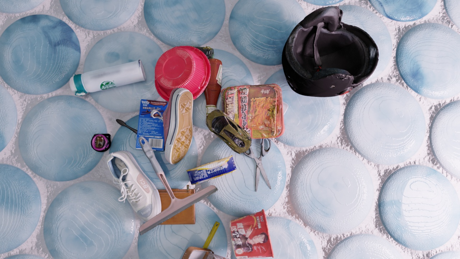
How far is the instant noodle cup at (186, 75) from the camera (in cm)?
101.7
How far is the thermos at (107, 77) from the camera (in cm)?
103.0
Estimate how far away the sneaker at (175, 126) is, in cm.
99.3
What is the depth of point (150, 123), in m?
1.018
